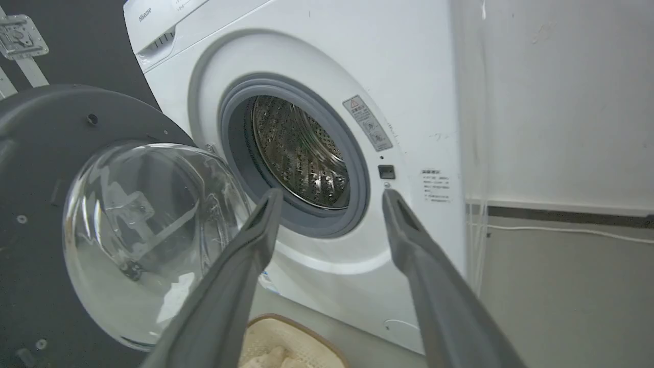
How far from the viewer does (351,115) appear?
0.333m

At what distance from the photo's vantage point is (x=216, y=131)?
20.73 inches

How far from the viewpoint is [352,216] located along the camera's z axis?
0.435 metres

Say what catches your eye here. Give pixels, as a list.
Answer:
- grey rubber ring [358, 204]

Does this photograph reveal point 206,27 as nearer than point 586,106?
Yes

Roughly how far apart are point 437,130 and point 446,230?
138mm

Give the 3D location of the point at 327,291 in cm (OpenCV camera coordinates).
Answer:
(0.4, 26.2, 59.7)

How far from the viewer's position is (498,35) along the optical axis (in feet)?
1.965

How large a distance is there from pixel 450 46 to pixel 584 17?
572 mm

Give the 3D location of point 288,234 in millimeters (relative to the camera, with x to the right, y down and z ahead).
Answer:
(-88, 124, 590)

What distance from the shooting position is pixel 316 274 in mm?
580

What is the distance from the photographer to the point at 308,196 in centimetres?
64.6

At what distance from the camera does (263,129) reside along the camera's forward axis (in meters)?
0.595

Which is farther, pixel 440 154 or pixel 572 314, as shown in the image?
pixel 572 314

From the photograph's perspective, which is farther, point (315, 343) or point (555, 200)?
point (555, 200)

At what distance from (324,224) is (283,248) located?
0.538ft

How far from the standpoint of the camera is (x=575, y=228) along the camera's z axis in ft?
2.296

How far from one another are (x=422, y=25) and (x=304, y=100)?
17.9cm
